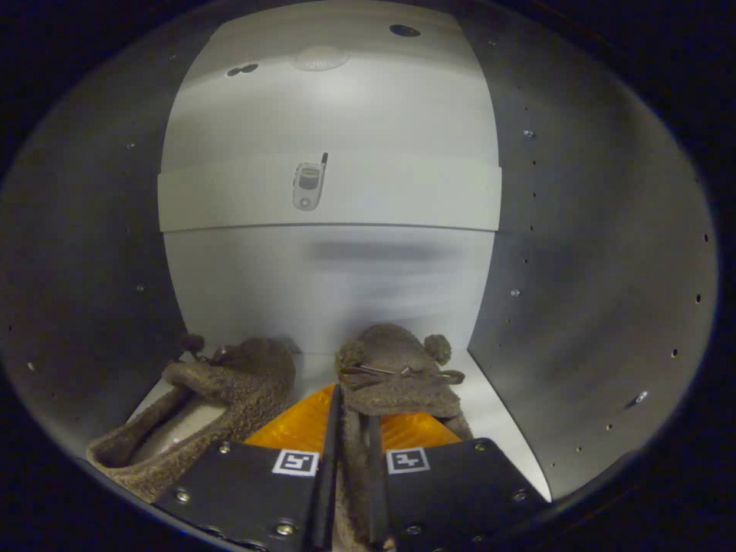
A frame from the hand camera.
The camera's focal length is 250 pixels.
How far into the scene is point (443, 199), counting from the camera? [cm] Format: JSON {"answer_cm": 20.8}
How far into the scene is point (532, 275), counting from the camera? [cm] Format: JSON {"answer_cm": 16.5}
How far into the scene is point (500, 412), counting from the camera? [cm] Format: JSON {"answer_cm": 16.7}
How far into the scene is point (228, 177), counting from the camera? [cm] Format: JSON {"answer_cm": 19.0}
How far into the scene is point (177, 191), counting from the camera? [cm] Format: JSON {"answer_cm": 18.7}
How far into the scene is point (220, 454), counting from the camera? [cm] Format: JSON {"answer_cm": 5.1}
